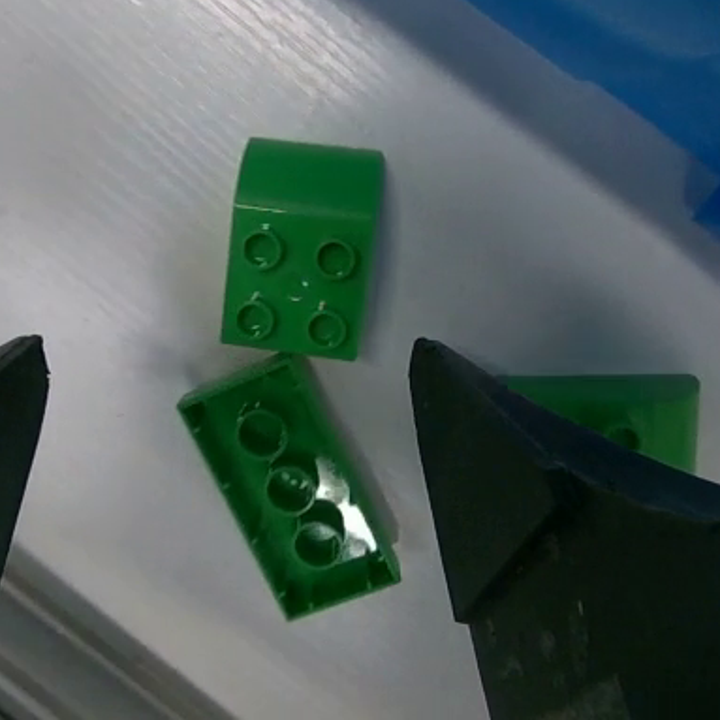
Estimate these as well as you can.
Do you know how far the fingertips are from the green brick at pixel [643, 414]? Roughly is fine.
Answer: 4 inches
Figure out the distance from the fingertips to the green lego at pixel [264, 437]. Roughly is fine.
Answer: 2 inches
